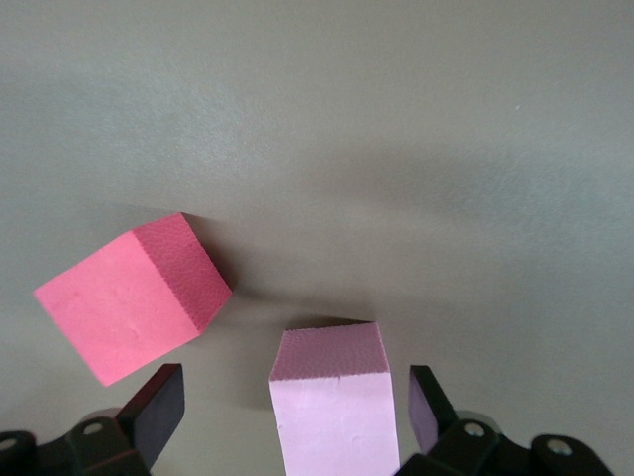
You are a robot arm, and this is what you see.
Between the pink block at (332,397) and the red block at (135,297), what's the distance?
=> ~108 mm
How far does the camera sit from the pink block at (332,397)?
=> ~190 mm
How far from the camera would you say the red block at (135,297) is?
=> ~183 mm
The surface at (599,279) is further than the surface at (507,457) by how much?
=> ~133 mm
